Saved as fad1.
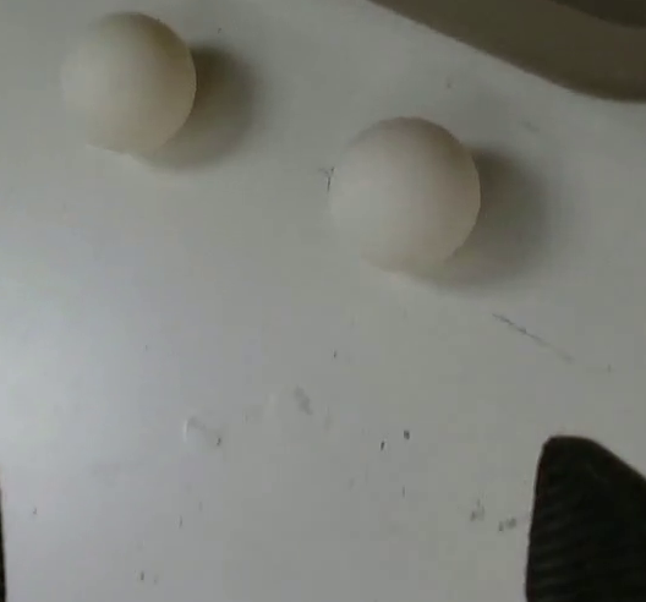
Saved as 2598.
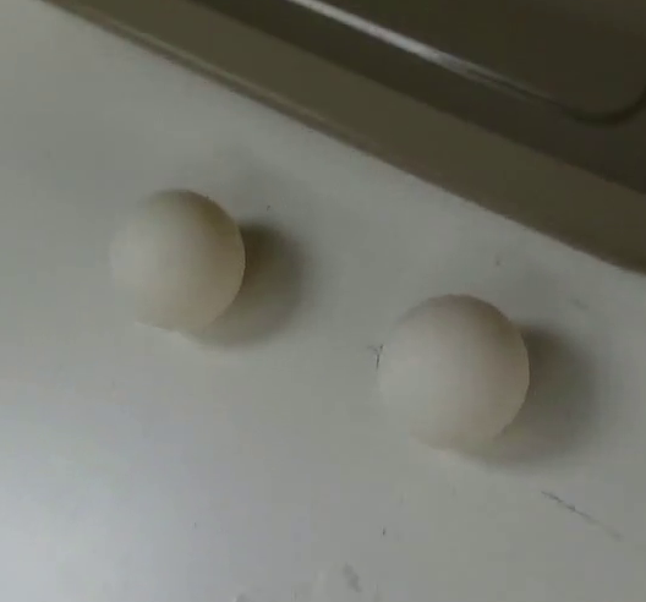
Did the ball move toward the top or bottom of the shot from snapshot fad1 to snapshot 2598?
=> bottom
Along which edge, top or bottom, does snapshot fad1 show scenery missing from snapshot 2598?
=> bottom
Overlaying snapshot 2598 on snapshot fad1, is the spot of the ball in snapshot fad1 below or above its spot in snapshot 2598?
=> above
